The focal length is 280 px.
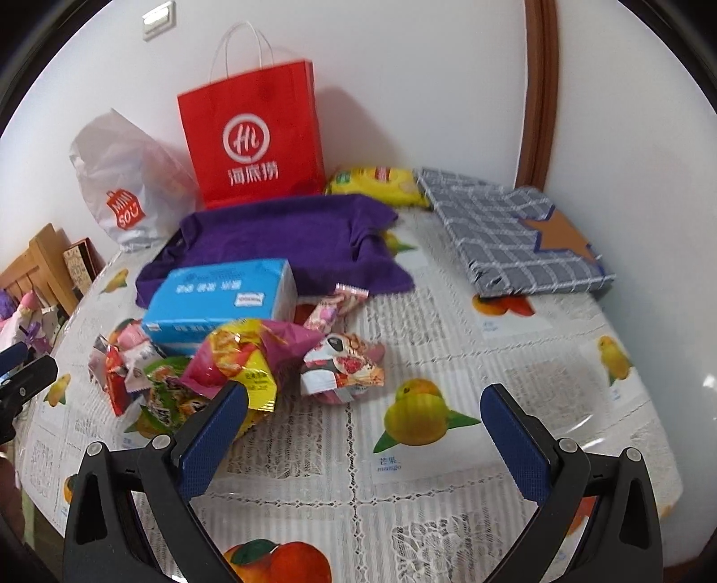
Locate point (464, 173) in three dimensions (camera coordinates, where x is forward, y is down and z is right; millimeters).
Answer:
(538, -293, 224)

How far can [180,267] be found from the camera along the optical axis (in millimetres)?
364

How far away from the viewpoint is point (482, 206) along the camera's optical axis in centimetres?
43.4

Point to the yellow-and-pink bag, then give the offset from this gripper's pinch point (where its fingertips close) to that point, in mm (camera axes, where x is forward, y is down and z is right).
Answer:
(242, 363), offset (36, 1, -81)

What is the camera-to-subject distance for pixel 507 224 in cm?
39.4

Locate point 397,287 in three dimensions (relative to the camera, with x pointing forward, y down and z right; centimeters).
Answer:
(30.9, -2.0, 3.8)

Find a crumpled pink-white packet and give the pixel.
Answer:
(343,365)

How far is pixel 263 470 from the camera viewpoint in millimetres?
172

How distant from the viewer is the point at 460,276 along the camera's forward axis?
12.91 inches

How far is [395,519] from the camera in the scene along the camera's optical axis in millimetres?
147

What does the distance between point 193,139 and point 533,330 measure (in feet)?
1.882

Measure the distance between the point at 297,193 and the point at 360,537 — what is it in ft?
1.537

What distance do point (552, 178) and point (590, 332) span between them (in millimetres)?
391

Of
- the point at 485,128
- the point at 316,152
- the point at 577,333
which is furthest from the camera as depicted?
the point at 485,128

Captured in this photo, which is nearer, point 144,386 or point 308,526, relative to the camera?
point 308,526

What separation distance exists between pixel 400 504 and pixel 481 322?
194 mm

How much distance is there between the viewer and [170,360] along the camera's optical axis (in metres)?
0.199

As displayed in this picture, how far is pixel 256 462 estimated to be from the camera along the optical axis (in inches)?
6.96

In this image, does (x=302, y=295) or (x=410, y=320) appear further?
(x=302, y=295)
